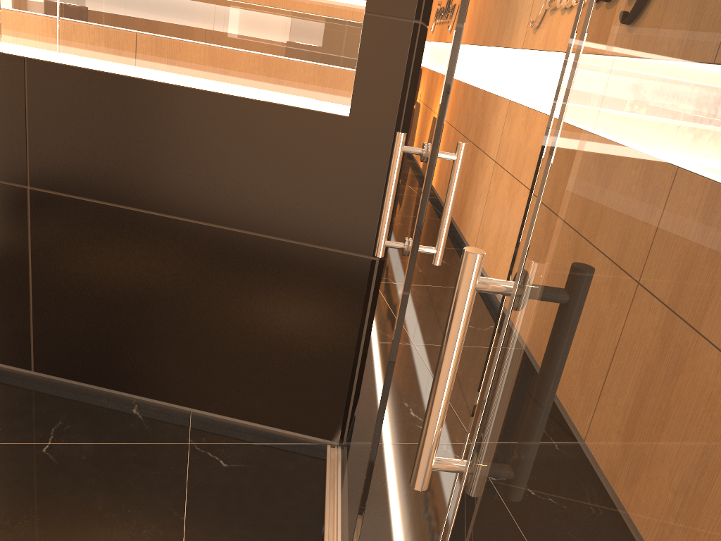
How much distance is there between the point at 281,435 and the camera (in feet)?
9.30

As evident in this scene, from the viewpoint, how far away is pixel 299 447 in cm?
277

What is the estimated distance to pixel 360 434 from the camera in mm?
1998

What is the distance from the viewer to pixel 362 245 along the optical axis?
8.03 ft

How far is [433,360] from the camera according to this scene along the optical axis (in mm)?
3764

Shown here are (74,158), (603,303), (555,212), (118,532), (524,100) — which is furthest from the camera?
(524,100)

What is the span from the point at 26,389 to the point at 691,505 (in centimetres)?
307

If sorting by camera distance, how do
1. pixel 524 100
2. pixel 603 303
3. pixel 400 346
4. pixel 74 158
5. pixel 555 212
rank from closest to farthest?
pixel 603 303
pixel 555 212
pixel 74 158
pixel 400 346
pixel 524 100

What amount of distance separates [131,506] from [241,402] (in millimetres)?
639

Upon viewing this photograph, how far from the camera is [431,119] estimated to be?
58.8 inches

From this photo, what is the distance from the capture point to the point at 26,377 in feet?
9.61

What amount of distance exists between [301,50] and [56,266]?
4.65 feet

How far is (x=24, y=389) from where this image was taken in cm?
284

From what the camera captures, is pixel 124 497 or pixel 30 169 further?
pixel 30 169

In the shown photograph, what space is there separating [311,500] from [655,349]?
230 cm

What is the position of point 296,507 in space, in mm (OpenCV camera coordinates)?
(-248, 921, 2426)

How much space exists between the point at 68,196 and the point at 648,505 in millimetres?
2644

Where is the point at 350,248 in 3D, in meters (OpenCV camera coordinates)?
(-0.04, -0.09, 2.46)

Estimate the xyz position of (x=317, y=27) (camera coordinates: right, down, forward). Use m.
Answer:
(-0.15, -0.86, 2.22)

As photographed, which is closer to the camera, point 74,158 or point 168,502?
point 168,502

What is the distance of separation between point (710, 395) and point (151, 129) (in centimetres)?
241

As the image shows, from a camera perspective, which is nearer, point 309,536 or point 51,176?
point 309,536

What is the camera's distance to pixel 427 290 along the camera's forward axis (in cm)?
483
